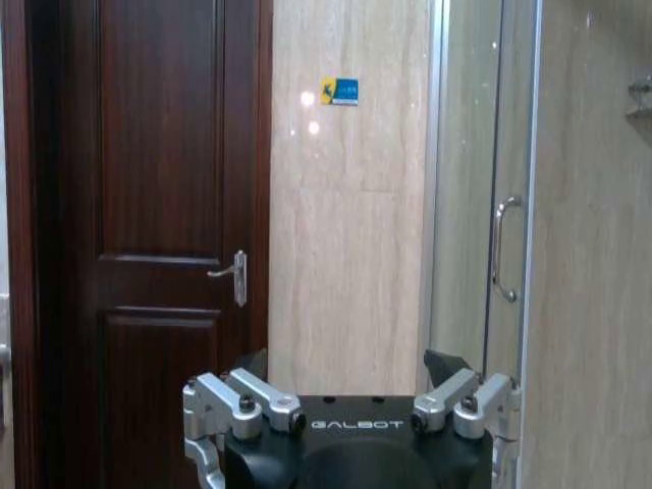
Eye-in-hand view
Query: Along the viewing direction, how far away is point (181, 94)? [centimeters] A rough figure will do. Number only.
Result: 117
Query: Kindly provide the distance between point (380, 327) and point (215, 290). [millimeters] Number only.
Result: 599
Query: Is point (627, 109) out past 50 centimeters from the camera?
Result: Yes
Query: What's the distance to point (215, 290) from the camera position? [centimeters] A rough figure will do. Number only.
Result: 121
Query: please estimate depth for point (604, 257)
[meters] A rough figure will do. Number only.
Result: 1.15
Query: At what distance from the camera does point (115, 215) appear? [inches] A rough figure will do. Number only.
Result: 46
